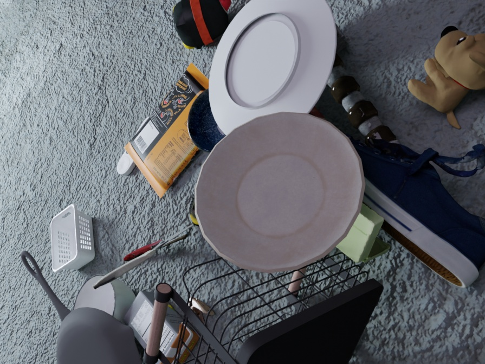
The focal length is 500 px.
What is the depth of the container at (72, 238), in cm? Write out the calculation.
Edges: (70, 204), (74, 269)
Real size: about 13.5 cm
Size in the image = sqrt((74 - 70)^2 + (269 - 204)^2) = 65 px
Depth = focal length * real size / size in the image = 500 * 13.5 / 65 = 103.8 cm
